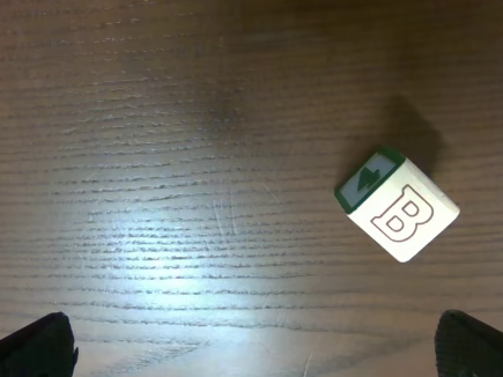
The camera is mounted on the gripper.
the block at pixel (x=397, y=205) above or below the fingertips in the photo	above
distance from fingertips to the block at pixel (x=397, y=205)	76 millimeters
